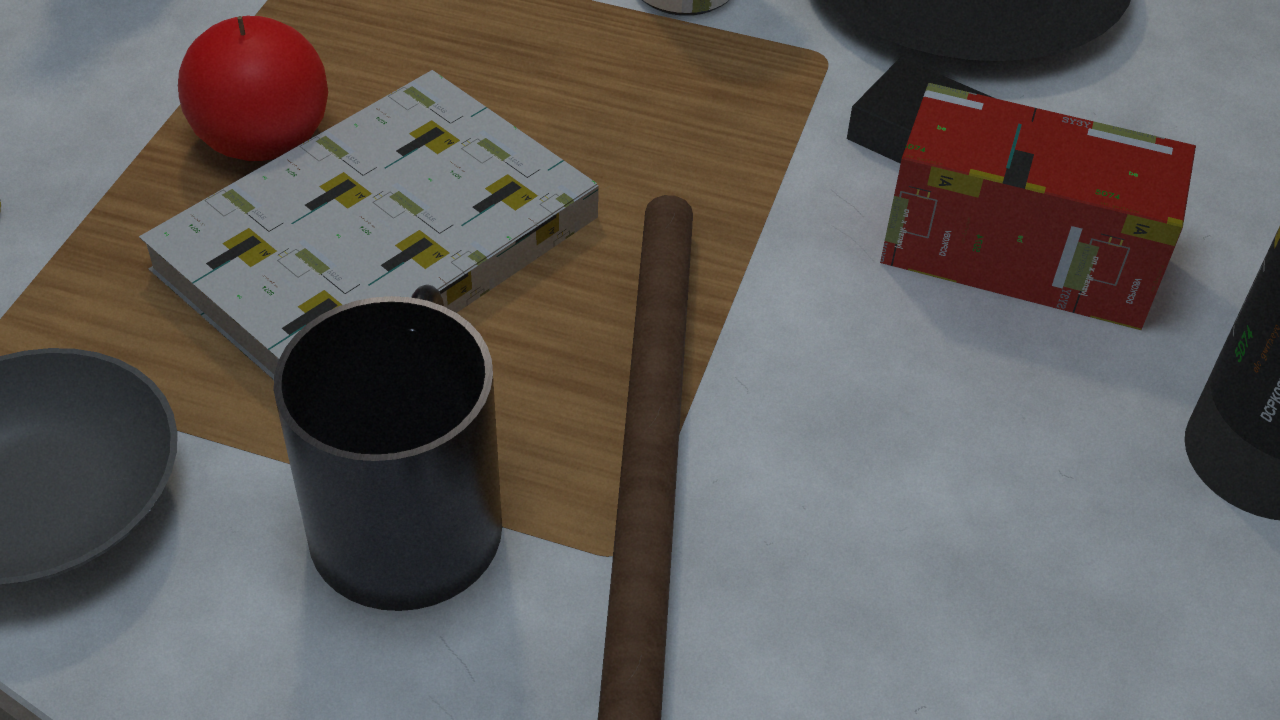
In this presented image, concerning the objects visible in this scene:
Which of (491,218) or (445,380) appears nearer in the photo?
(445,380)

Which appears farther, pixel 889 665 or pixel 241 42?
pixel 241 42

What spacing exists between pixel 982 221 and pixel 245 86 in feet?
1.235

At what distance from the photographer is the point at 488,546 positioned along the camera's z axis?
66.3cm

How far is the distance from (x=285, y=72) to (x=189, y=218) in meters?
0.090

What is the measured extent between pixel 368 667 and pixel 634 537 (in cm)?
12.2

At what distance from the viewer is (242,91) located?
78.8 centimetres

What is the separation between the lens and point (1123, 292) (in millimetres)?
764

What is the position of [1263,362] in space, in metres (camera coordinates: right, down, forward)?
(0.263, 0.001, 0.654)

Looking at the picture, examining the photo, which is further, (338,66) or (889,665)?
(338,66)

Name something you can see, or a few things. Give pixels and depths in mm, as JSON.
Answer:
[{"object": "book", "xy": [372, 218], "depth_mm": 781}]

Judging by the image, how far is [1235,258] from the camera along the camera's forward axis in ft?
2.676

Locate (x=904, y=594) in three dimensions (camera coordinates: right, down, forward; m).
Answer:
(0.114, 0.101, 0.671)

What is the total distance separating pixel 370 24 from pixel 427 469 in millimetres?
419

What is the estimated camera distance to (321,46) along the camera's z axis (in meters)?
0.909

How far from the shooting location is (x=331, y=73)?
0.893m

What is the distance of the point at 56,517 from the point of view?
67.8cm

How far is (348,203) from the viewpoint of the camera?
0.787 m
